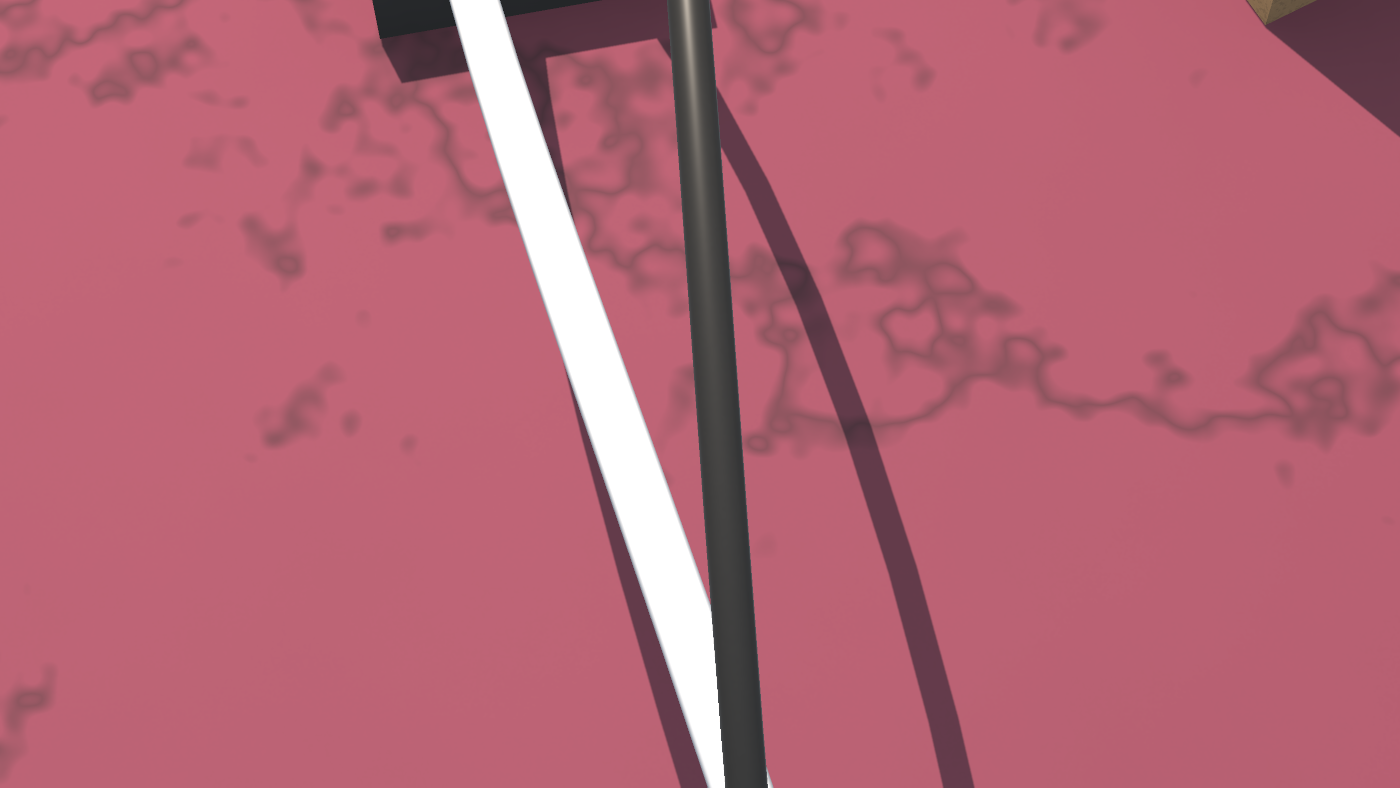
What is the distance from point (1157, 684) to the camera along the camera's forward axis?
57.9cm

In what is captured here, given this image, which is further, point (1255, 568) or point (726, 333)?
point (1255, 568)

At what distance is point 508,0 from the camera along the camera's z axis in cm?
63.8

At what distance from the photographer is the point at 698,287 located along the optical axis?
333 mm

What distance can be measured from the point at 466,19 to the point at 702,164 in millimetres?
154

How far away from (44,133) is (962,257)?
0.648 feet

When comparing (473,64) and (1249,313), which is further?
(1249,313)

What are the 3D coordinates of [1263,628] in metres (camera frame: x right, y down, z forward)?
(0.111, 0.046, 0.584)

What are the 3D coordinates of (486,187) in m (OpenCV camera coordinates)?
(-0.045, -0.044, 0.628)

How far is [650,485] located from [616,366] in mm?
22

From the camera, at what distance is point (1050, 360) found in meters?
0.609

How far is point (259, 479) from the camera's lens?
1.968 feet

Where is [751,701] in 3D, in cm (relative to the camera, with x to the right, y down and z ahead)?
(0.6, 3.5, 33.7)

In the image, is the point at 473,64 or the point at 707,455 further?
the point at 473,64

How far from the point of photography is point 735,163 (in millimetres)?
630

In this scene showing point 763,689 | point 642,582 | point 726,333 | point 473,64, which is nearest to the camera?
point 726,333

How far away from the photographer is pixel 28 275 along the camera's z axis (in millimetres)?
620

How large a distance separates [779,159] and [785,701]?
0.121 metres

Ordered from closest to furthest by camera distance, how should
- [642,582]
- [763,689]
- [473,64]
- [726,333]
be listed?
[726,333]
[642,582]
[473,64]
[763,689]

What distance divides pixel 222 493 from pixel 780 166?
136 mm

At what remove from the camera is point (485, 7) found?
481mm

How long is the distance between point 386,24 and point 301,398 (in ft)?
0.284

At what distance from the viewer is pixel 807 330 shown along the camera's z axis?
2.010 feet
